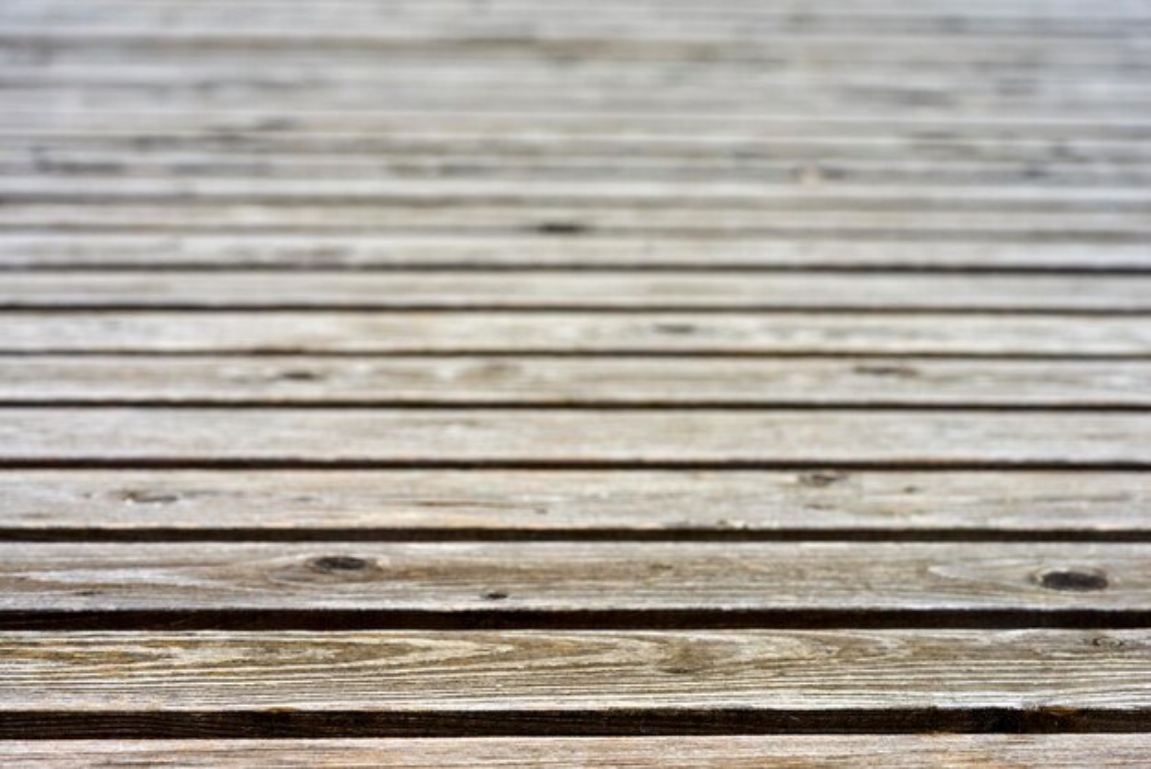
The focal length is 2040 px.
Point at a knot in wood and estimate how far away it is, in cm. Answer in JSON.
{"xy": [1072, 580], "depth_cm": 77.9}
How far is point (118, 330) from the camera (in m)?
1.01
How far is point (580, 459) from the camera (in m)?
0.87
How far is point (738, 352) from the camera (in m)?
1.00
